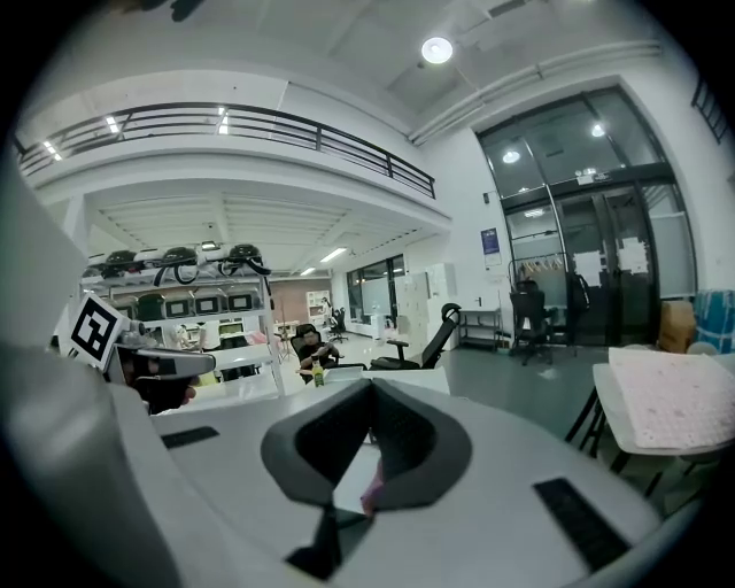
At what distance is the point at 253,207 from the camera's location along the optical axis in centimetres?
205.4

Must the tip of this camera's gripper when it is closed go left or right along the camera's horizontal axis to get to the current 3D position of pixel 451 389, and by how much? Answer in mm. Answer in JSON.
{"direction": "right", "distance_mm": 941}

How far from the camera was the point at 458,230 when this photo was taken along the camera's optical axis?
3.138m

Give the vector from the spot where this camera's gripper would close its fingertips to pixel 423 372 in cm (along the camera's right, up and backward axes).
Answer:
(26.9, -34.4, -72.4)

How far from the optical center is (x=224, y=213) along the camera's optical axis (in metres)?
1.916

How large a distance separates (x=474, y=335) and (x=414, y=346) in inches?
51.55

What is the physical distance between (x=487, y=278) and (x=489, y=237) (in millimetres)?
750

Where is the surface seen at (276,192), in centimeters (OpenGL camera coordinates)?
(-99.6, 107.3, -151.2)

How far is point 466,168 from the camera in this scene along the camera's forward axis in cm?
280.0

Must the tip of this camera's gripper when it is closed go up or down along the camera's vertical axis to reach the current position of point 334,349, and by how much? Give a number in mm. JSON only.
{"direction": "down", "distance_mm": 721}

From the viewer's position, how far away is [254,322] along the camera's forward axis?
5.384 m

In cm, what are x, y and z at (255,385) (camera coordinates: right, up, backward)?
(-121.7, -93.9, -149.2)

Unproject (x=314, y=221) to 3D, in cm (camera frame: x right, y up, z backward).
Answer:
(-104.2, 133.9, -289.0)

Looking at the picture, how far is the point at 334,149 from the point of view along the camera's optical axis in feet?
6.565

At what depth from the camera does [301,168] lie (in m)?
1.522

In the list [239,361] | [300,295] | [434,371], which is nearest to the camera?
[434,371]

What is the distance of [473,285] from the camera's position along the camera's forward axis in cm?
298.0

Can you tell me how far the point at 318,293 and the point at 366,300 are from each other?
1.707m

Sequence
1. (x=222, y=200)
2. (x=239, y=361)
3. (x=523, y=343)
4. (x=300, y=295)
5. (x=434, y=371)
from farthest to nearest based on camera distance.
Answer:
(x=300, y=295) → (x=523, y=343) → (x=222, y=200) → (x=239, y=361) → (x=434, y=371)

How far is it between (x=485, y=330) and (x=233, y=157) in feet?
13.863

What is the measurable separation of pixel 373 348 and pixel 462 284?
2.664m

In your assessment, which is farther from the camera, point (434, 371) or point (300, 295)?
point (300, 295)

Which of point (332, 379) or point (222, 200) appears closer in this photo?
point (332, 379)

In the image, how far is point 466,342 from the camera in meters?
3.141

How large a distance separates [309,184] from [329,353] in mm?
2130

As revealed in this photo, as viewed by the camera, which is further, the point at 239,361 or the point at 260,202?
the point at 260,202

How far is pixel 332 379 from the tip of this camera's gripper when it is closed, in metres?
0.894
